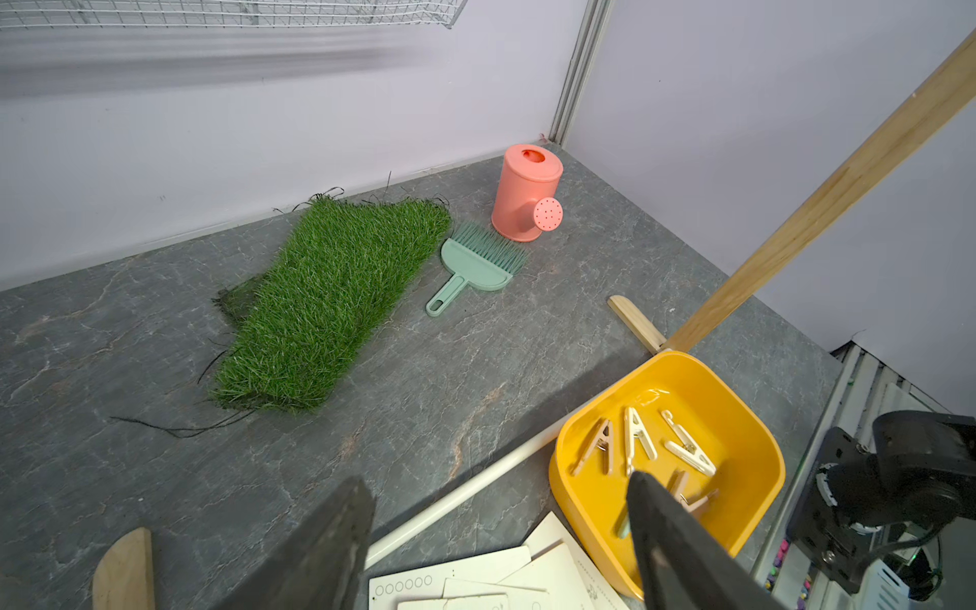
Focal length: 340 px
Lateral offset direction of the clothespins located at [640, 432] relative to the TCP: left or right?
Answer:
right
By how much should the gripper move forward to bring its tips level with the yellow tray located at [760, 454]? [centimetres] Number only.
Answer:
20.6
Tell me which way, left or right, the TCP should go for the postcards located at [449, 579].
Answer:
left
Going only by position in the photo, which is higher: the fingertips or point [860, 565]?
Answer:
the fingertips
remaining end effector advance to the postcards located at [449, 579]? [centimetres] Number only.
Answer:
10.3
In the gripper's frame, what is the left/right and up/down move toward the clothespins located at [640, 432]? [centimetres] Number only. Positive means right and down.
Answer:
[17.7, 23.0]
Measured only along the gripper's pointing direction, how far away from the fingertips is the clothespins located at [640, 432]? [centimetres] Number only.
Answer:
23.8
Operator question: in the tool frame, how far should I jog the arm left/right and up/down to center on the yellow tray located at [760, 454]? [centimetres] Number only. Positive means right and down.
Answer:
[29.9, 22.7]
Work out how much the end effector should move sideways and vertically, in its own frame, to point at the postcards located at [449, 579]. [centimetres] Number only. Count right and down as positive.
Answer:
[-3.8, 25.2]
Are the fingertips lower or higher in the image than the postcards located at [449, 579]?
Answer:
higher
